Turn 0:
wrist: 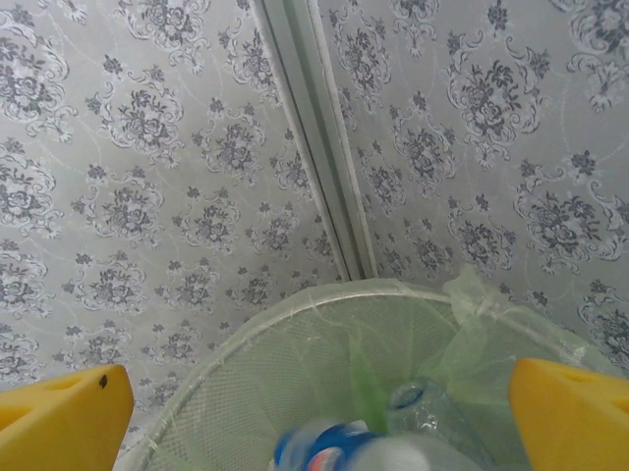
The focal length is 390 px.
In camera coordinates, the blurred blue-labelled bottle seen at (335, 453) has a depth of 22.8 cm.
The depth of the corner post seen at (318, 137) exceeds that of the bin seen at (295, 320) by 14.7 cm.
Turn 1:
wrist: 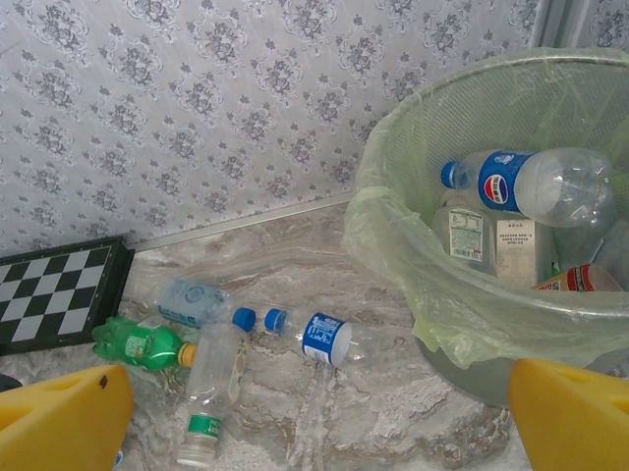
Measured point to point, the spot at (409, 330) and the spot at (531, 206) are 25.3 cm apart.
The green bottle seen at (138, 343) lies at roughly 51.0 cm from the camera.
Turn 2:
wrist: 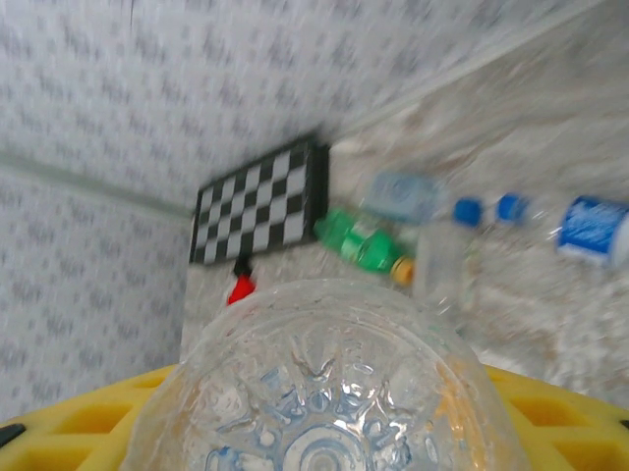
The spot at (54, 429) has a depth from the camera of 6.4 cm.
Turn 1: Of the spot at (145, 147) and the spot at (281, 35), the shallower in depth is the spot at (281, 35).
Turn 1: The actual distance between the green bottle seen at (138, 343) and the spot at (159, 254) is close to 21.3 cm.
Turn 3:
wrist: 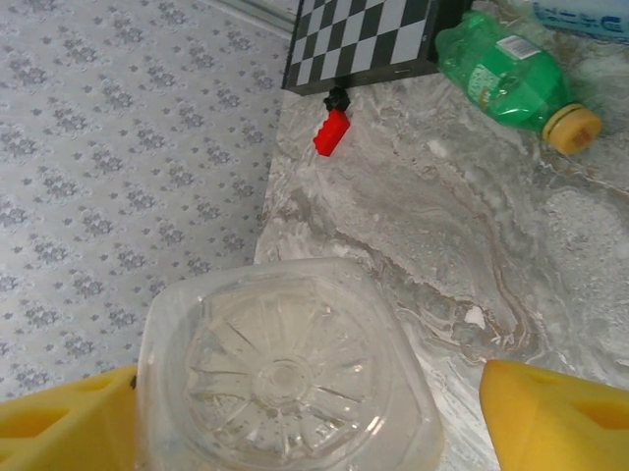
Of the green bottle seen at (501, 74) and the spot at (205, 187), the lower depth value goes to the green bottle seen at (501, 74).
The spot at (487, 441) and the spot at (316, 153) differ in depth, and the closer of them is the spot at (487, 441).
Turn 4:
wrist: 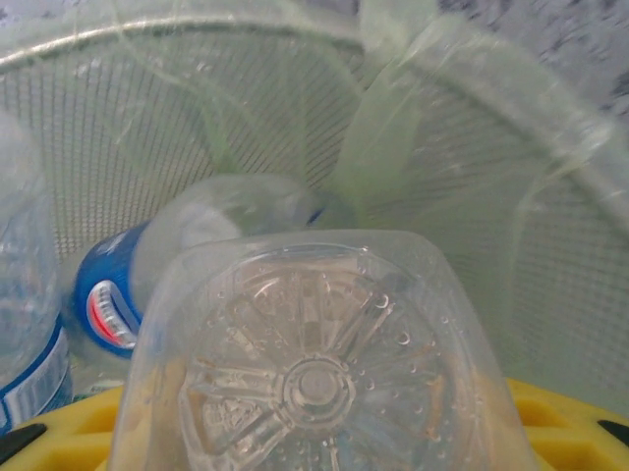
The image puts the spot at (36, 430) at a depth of 6.2 cm.
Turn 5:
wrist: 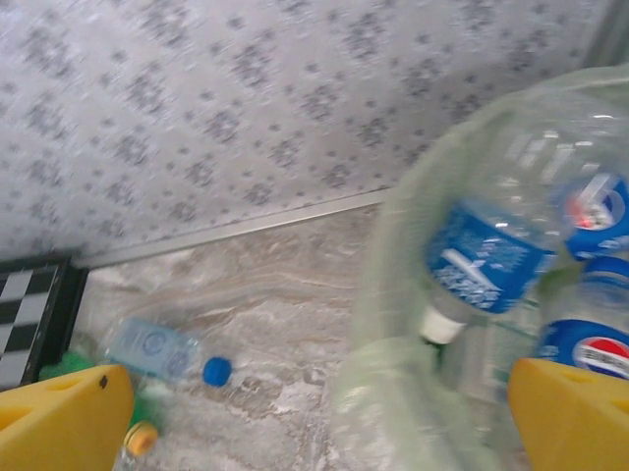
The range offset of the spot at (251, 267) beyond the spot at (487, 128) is 31.1 cm.
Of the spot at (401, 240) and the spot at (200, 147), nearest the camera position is the spot at (401, 240).
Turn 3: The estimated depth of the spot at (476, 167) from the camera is 36.4 cm.
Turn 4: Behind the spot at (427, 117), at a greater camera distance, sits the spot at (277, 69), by 2.2 cm.
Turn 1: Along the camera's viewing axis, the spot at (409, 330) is 50.6 cm out.
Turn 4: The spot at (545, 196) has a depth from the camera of 9.4 cm.
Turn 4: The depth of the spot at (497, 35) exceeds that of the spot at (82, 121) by 2.8 cm.
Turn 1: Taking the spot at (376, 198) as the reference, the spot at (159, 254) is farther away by 41.7 cm.
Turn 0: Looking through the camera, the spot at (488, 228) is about 29.3 cm away.
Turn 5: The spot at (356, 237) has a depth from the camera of 52.6 cm.
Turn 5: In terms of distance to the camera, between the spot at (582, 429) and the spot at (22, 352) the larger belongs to the spot at (22, 352).
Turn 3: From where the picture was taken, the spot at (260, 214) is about 84.8 cm away.
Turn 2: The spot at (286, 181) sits 64.9 cm from the camera.
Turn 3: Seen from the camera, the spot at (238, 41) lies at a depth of 76.5 cm.
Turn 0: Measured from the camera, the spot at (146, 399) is 49.2 cm away.
